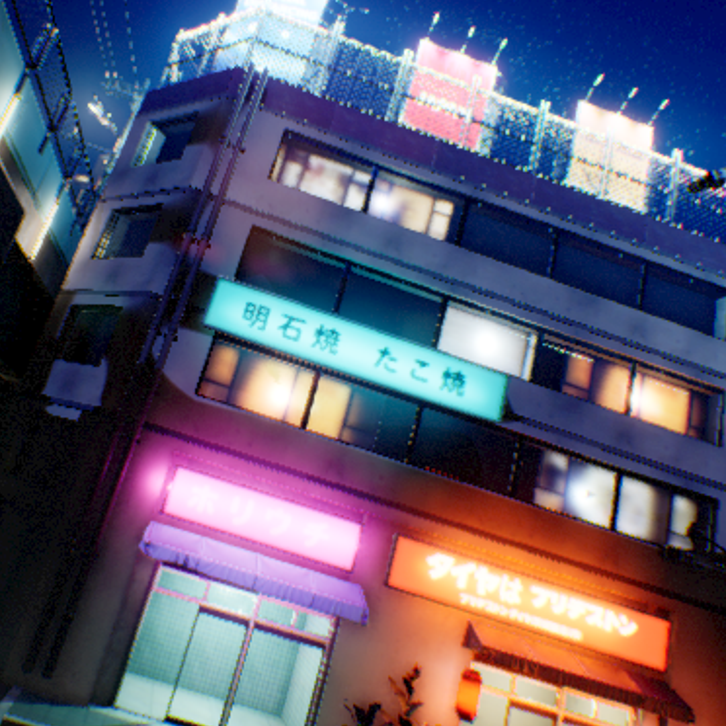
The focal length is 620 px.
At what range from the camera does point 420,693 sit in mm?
14939

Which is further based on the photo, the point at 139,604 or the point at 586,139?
the point at 586,139

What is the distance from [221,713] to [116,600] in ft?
14.2

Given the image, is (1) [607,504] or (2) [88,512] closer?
(2) [88,512]

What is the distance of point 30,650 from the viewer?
12.1m

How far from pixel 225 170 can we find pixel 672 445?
13715 millimetres

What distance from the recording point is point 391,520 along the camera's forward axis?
1539 cm

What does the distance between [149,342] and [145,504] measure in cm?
364

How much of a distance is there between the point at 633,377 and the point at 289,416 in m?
9.39

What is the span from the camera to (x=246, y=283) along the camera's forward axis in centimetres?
1595

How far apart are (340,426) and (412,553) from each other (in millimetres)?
3388

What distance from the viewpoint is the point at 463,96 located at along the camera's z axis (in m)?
18.6

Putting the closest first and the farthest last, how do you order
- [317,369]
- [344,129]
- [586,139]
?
[317,369]
[344,129]
[586,139]

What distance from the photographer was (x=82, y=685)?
1257 centimetres

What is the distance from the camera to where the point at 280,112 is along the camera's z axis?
16.5m

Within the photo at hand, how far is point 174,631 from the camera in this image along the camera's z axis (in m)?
16.3

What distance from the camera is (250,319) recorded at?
1503cm

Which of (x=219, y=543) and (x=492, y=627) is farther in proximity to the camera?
(x=492, y=627)

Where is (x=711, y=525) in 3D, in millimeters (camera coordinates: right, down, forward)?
(8748, 4090, 17871)

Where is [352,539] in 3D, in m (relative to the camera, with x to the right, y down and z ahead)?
(-0.33, 4.06, 14.93)

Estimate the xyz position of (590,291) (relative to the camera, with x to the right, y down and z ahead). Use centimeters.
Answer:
(637, -211, 1899)

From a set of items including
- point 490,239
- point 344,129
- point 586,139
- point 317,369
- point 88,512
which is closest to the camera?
point 88,512

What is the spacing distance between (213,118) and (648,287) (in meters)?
13.4
